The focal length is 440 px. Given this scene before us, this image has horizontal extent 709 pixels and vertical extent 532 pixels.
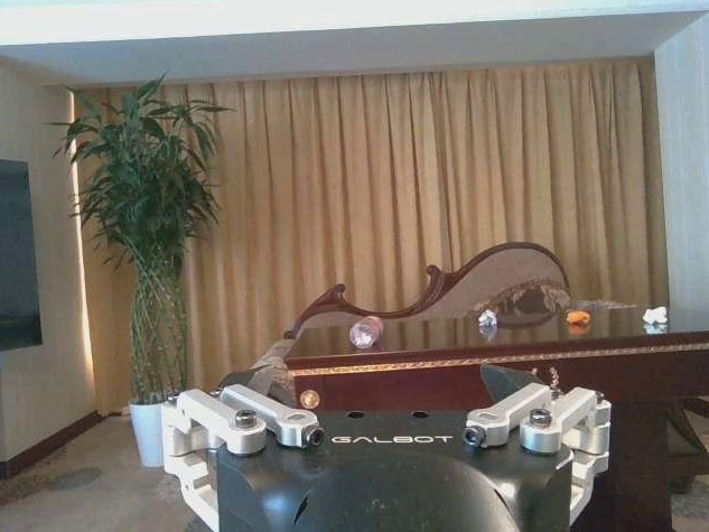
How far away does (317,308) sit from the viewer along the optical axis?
2.565 metres

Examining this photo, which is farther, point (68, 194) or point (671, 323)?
point (68, 194)

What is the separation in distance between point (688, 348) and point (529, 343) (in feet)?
1.207

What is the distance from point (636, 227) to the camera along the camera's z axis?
125.36 inches

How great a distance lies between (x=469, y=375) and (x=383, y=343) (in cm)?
21.9

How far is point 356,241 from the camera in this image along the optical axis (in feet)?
10.261

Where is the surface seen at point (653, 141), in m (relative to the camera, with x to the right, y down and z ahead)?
(2.150, -0.894, 3.146)

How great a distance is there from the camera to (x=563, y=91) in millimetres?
3187

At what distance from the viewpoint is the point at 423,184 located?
10.212 ft

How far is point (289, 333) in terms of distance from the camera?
2562mm

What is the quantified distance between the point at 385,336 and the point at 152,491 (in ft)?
5.457

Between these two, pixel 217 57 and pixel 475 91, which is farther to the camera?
pixel 475 91

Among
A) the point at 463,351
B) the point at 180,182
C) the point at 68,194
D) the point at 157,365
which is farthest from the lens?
the point at 68,194

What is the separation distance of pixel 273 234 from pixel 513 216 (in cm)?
172.2

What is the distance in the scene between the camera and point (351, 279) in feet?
10.222

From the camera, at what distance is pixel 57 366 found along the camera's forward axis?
274.8cm

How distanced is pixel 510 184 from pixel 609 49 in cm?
101.8

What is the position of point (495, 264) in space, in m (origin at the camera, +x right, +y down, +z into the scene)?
(0.830, -0.006, 2.589)

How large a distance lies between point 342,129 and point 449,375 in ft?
8.107

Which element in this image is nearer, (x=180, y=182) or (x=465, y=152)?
(x=180, y=182)

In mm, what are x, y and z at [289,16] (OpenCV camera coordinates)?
(-343, -1319, 2328)

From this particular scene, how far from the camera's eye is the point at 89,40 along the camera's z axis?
2.319m

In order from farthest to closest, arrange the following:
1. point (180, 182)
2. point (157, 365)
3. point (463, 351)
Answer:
1. point (157, 365)
2. point (180, 182)
3. point (463, 351)
